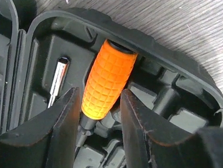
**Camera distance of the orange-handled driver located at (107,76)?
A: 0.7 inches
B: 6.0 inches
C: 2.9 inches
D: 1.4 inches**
B

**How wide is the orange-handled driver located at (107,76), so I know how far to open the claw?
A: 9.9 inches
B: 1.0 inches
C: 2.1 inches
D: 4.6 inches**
B

